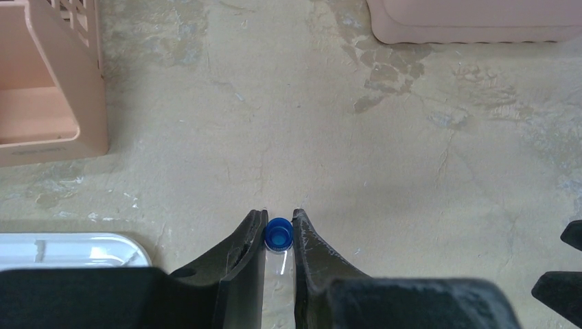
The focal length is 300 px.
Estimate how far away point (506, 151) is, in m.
0.293
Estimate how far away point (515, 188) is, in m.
0.286
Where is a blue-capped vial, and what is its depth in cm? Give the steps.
Pixel: (279, 227)
Edges: (278, 217), (278, 251)
Size in pixels = 251 - 217 = 34 px
Real size ≈ 1.4 cm
Depth = focal length * real size / size in pixels = 300 * 1.4 / 34 = 12.4 cm
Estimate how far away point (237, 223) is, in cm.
23.6
